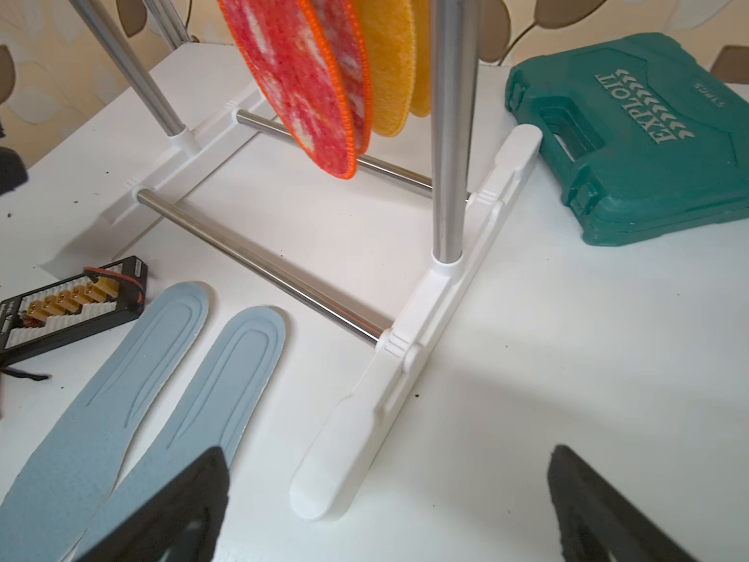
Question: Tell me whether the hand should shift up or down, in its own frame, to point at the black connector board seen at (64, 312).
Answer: Down

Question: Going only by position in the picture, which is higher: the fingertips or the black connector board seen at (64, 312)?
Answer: The black connector board seen at (64, 312)

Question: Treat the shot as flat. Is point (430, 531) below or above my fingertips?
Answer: Below

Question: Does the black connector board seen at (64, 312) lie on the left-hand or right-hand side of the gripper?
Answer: Left

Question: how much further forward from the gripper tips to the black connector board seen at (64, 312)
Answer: 219 millimetres

